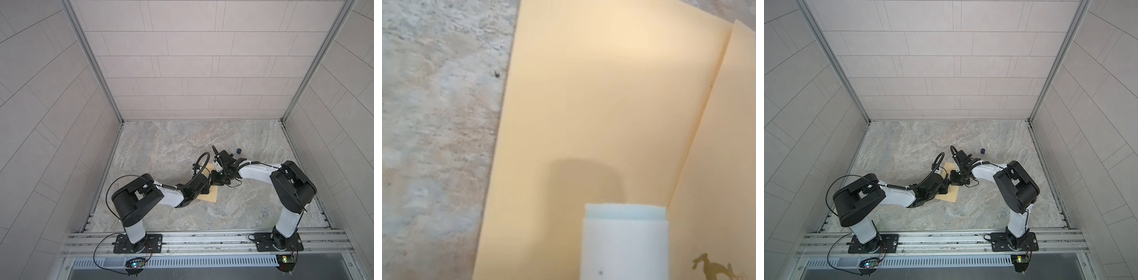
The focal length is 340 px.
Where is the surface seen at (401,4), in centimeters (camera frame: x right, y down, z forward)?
(-4.9, -3.8, 11.2)

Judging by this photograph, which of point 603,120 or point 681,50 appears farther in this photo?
point 681,50

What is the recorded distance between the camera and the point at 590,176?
0.377 feet

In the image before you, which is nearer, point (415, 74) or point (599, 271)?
point (599, 271)

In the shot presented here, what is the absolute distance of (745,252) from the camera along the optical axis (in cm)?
12.6

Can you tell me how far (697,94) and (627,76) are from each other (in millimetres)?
33

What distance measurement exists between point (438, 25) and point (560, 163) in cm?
5.5

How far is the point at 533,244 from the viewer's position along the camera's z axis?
104mm

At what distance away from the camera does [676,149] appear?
0.128 m

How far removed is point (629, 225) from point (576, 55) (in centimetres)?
6.7

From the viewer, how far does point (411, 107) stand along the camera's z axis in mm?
105

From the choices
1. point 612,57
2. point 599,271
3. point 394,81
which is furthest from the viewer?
point 612,57

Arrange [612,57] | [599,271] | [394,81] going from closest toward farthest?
[599,271], [394,81], [612,57]

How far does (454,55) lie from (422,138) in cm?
2.6

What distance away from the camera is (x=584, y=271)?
8.3 cm

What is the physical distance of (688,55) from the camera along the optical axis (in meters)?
0.143

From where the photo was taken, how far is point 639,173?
12.1 centimetres

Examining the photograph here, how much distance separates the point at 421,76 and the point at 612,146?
0.063 metres

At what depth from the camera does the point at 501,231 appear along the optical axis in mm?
103

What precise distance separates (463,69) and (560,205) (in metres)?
0.049

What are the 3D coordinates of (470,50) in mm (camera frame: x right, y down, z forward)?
(-30, -26, 114)

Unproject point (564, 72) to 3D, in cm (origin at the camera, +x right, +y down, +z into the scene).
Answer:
(-0.1, -2.2, 12.2)
